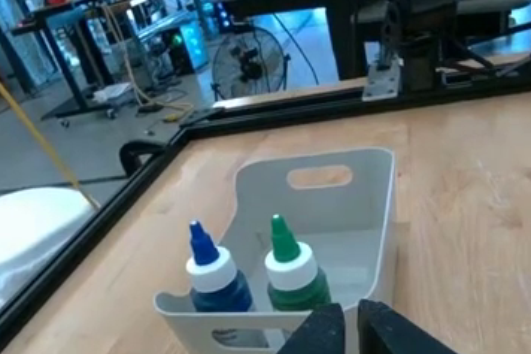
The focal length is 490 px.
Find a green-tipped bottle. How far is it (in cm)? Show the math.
Position in the image: (299, 289)
Edges: (282, 216), (303, 310)
Apparent size = √((303 − 282)² + (310 − 216)²) = 96 px
Physical size ≈ 5.3 cm
Depth = focal length × physical size / apparent size = 490 × 5.3 / 96 = 27.1 cm
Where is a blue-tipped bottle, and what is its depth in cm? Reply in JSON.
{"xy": [218, 283], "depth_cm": 27.9}
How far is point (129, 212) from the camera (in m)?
0.630
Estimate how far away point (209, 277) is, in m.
0.278
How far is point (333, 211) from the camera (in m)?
0.454
